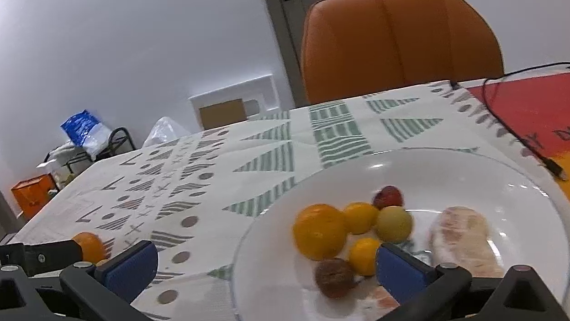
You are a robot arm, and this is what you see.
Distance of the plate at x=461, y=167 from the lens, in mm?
Close to 224 mm.
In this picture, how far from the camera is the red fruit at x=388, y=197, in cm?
Depth: 23.4 cm.
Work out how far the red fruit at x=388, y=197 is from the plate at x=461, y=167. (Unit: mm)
Close to 61 mm.
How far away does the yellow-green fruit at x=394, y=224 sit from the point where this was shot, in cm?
Around 20.9 cm.
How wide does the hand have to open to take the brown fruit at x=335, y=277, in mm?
Around 24 mm across.
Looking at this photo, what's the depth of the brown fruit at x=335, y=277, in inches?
The brown fruit at x=335, y=277 sits about 7.4 in away.
